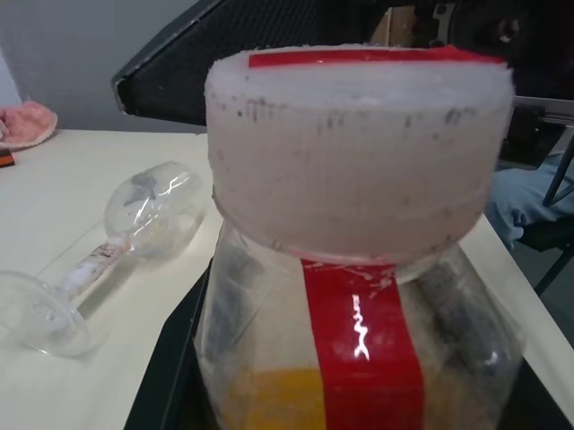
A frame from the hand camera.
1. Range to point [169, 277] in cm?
Approx. 29.9 centimetres.
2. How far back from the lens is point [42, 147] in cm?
Approx. 63.8 centimetres.
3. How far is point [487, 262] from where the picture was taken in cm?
Approx. 32.2 centimetres.
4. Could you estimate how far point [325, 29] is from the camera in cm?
Approx. 9.0 centimetres.
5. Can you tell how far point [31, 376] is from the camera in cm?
Approx. 22.0 centimetres.
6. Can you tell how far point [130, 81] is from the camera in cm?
Approx. 6.7 centimetres.
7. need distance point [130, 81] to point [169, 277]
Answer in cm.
Approx. 25.5 centimetres.
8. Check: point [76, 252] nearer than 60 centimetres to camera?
Yes.
